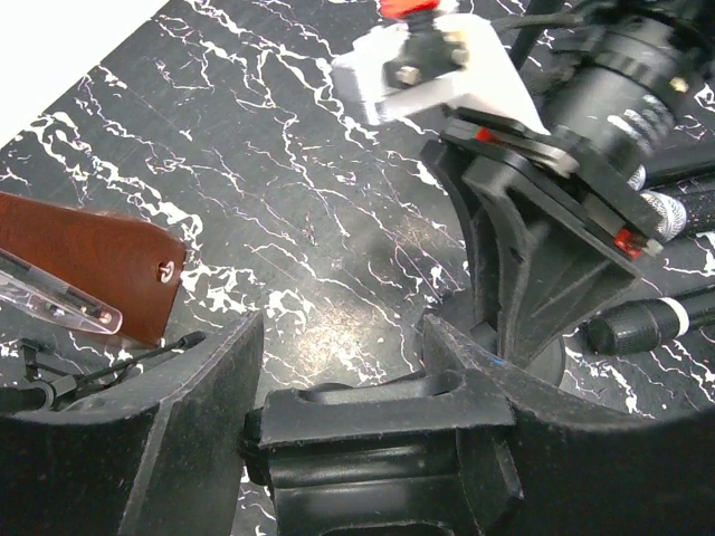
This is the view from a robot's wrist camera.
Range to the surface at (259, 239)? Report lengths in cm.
~42.0 cm

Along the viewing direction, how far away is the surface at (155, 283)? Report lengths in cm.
~37.0 cm

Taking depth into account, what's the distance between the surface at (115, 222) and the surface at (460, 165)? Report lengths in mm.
~243 mm

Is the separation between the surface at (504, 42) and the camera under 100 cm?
yep

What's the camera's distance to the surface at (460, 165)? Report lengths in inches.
~8.0 in

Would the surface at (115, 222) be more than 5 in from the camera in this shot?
yep

